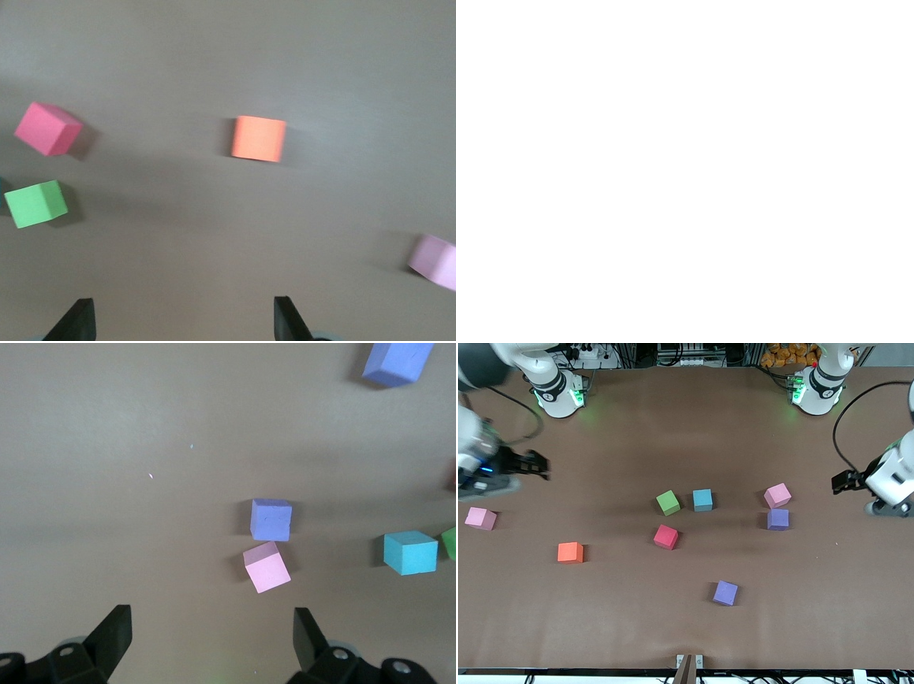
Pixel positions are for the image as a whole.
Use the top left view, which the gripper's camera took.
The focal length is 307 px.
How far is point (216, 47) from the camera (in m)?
0.477
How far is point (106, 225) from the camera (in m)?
0.538
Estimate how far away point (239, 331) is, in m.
0.555
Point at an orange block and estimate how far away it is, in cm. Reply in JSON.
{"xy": [259, 139], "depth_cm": 43.8}
